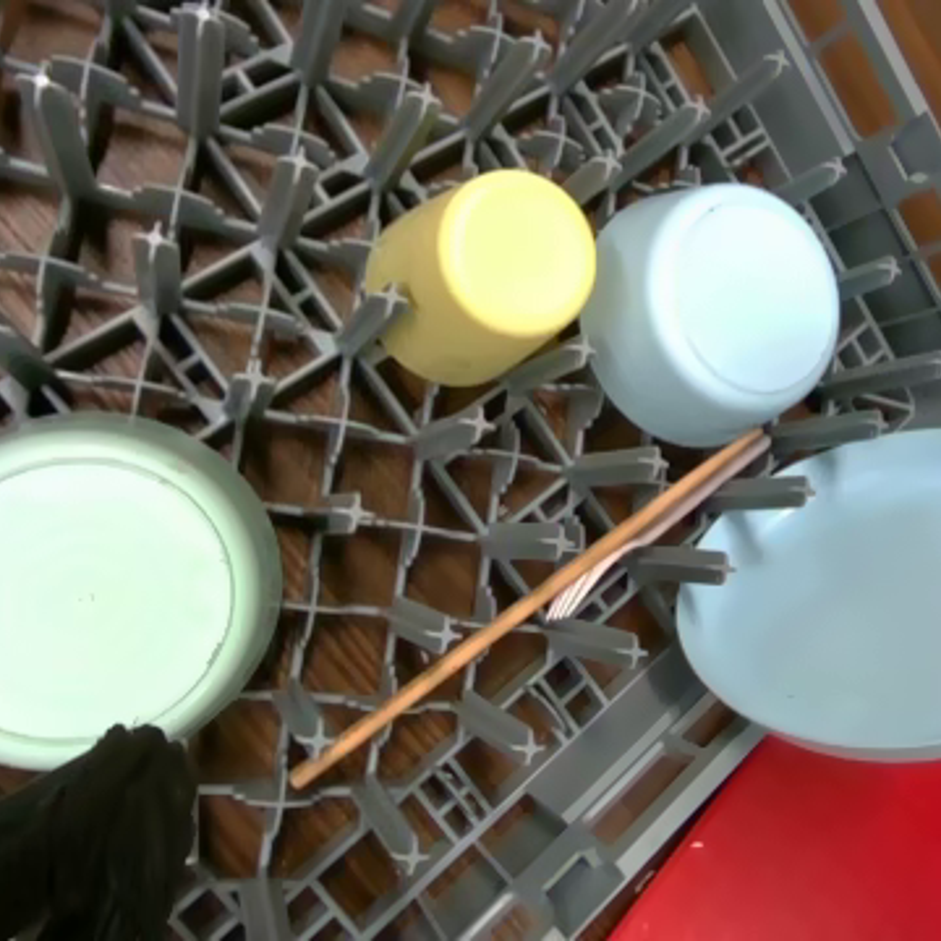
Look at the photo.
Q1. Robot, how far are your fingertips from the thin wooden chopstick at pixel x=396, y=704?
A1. 25.2 centimeters

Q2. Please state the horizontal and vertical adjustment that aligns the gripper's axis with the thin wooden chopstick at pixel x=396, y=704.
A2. left: 7.8 centimeters, down: 15.3 centimeters

